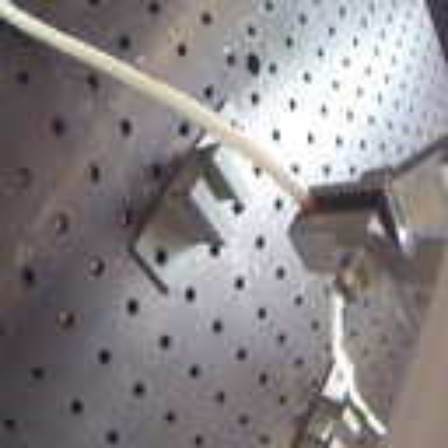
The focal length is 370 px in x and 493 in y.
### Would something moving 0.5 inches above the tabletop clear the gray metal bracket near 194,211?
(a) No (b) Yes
a

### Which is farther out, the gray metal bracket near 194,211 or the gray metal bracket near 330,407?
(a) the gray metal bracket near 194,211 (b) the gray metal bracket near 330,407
b

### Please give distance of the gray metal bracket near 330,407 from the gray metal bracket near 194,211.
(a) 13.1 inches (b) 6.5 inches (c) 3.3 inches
b

